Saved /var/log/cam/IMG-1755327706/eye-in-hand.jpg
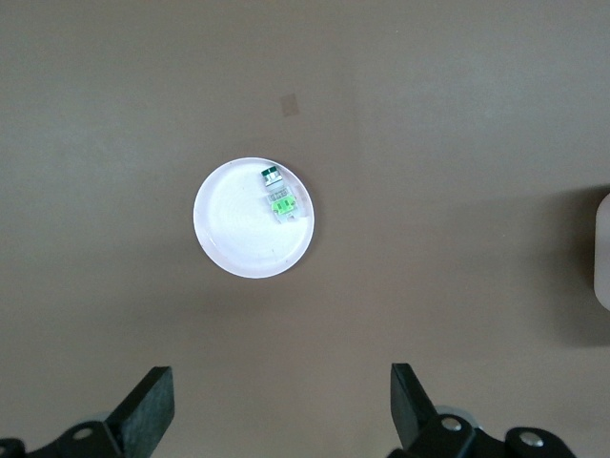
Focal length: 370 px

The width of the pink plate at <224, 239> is nineteen centimetres.
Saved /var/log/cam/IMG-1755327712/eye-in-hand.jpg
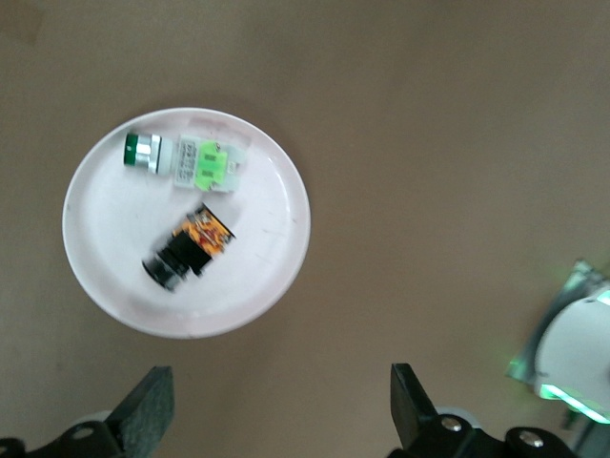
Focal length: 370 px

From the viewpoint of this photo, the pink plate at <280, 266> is thirty-four centimetres away.
